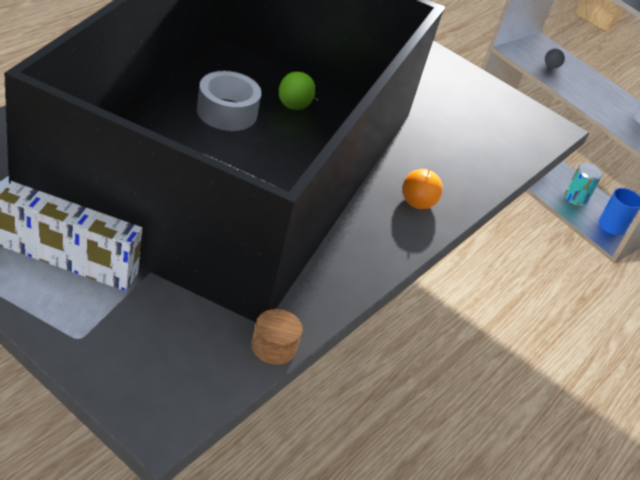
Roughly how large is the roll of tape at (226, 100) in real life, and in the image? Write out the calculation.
Actual size ~ 9.9 cm
Edge pixels: (198, 96), (258, 106)
Size in pixels = sqrt((258 - 198)**2 + (106 - 96)**2) = 61 px
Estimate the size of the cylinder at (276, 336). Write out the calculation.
Actual size ~ 7.0 cm
Edge pixels: (270, 363), (283, 310)
Size in pixels = sqrt((283 - 270)**2 + (363 - 310)**2) = 55 px
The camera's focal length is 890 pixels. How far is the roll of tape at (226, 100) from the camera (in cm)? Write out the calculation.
Distance from the camera = focal length * actual size / size in pixels = 890 * 9.9 / 61 = 144.4 cm
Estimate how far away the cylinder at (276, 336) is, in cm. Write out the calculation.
Distance from the camera = focal length * actual size / size in pixels = 890 * 7.0 / 55 = 113.3 cm
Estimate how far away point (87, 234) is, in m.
1.127
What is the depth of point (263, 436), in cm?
185.8
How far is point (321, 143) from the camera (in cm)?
149.6
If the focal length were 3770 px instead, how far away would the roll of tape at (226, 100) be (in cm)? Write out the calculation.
Distance from the camera = focal length * actual size / size in pixels = 3770 * 9.9 / 61 = 611.9 cm
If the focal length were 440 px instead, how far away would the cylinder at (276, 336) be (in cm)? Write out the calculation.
Distance from the camera = focal length * actual size / size in pixels = 440 * 7.0 / 55 = 56.0 cm
